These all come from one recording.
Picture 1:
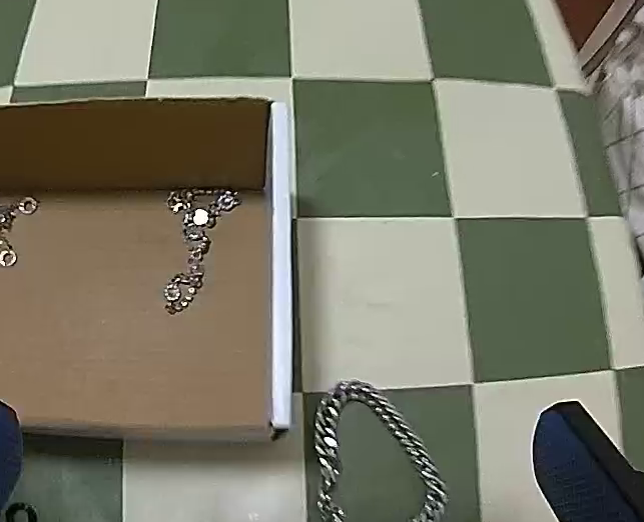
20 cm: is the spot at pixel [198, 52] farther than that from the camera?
yes
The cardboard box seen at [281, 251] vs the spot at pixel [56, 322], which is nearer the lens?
Between the cardboard box seen at [281, 251] and the spot at pixel [56, 322], the one closer to the camera is the cardboard box seen at [281, 251].
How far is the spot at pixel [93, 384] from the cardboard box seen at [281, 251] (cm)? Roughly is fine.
The spot at pixel [93, 384] and the cardboard box seen at [281, 251] sit about 11 cm from each other.
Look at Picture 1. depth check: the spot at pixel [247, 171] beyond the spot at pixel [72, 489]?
yes
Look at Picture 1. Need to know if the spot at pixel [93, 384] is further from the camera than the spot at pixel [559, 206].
no
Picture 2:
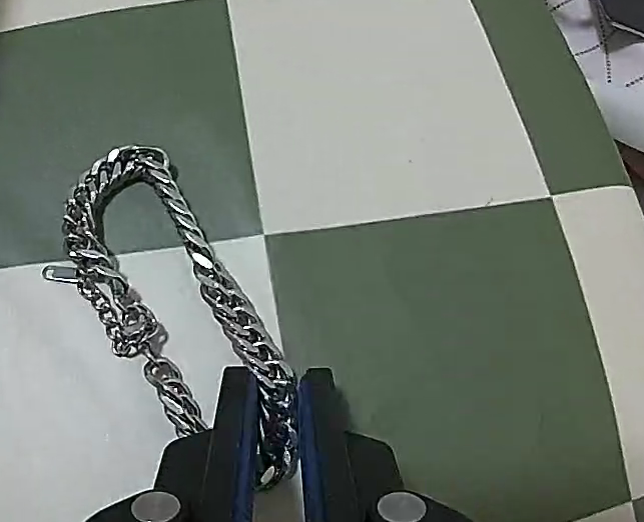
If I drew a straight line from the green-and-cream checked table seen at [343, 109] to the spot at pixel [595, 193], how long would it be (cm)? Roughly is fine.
The 3D distance between the green-and-cream checked table seen at [343, 109] and the spot at pixel [595, 193] comes to 7 cm.
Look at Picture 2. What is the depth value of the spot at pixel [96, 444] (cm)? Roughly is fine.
The camera sees the spot at pixel [96, 444] at a depth of 12 cm.
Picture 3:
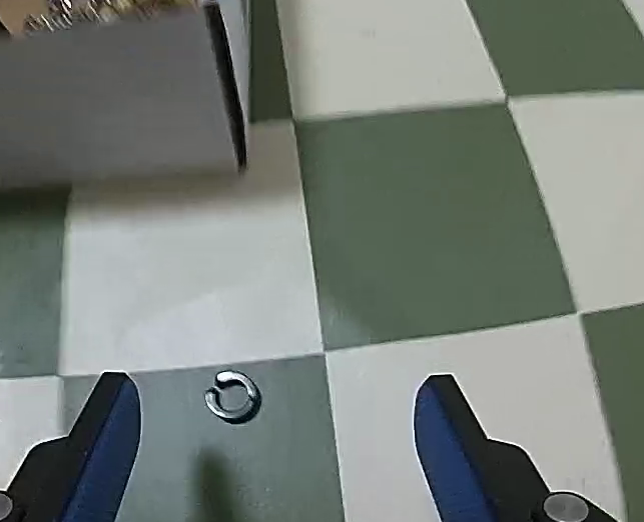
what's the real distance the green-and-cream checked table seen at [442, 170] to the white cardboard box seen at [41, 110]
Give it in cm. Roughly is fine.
The segment joining the green-and-cream checked table seen at [442, 170] and the white cardboard box seen at [41, 110] has a length of 12 cm.
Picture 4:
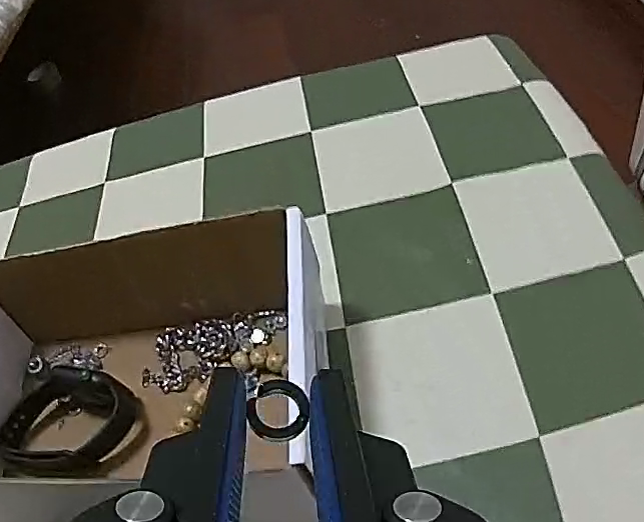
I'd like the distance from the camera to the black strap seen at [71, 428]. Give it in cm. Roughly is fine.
Along the camera's viewing axis, the black strap seen at [71, 428] is 30 cm out.
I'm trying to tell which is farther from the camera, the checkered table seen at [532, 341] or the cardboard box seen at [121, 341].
Comparing the cardboard box seen at [121, 341] and the checkered table seen at [532, 341], the more distant object is the cardboard box.
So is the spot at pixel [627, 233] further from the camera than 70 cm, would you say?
no
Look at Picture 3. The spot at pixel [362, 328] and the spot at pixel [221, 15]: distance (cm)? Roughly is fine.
The straight-line distance between the spot at pixel [362, 328] and the spot at pixel [221, 15] is 9 cm.
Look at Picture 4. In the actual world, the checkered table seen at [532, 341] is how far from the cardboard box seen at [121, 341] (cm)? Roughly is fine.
Taking depth into account, the checkered table seen at [532, 341] and the cardboard box seen at [121, 341] are 22 cm apart.
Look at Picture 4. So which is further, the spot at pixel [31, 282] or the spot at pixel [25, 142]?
As for the spot at pixel [31, 282] and the spot at pixel [25, 142], the farther away is the spot at pixel [25, 142].
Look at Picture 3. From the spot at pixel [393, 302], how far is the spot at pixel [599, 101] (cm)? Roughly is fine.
The actual distance between the spot at pixel [393, 302] and the spot at pixel [599, 101] is close to 11 cm.
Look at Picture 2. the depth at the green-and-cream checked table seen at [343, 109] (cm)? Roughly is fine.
The estimated depth of the green-and-cream checked table seen at [343, 109] from the camera is 16 cm.
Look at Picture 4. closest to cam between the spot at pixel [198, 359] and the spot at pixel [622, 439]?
In the depth comparison of the spot at pixel [198, 359] and the spot at pixel [622, 439], the closer one is the spot at pixel [622, 439].
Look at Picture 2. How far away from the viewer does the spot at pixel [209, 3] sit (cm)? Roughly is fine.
Relative to the camera, the spot at pixel [209, 3] sits at a depth of 17 cm.
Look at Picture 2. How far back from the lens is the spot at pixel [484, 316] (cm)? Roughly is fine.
Along the camera's viewing axis, the spot at pixel [484, 316] is 14 cm out.
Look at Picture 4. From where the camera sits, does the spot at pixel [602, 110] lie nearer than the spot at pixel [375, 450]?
no
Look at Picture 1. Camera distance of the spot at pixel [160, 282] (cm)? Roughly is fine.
The spot at pixel [160, 282] appears at a camera distance of 27 cm.
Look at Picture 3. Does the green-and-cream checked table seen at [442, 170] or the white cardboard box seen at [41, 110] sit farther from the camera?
Given the green-and-cream checked table seen at [442, 170] and the white cardboard box seen at [41, 110], the farther one from the lens is the green-and-cream checked table.
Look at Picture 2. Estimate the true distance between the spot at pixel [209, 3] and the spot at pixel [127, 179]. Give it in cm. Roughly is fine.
A straight line from the spot at pixel [209, 3] to the spot at pixel [127, 179] would be 6 cm long.
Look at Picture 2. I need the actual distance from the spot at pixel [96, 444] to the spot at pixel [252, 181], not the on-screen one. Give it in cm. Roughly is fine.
The real-world distance between the spot at pixel [96, 444] and the spot at pixel [252, 181] is approximately 7 cm.
